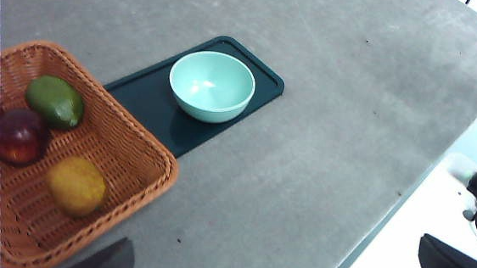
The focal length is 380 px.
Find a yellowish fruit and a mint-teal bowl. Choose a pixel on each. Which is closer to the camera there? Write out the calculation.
Yellowish fruit: pixel (55, 102), depth ≈ 46.9 cm
Mint-teal bowl: pixel (213, 86), depth ≈ 60.5 cm
Depths: 46.9 < 60.5
Answer: yellowish fruit
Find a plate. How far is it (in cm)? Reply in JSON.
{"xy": [144, 99], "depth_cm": 57.5}
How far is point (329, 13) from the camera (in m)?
0.81
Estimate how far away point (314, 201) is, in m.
0.53
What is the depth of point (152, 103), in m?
0.57
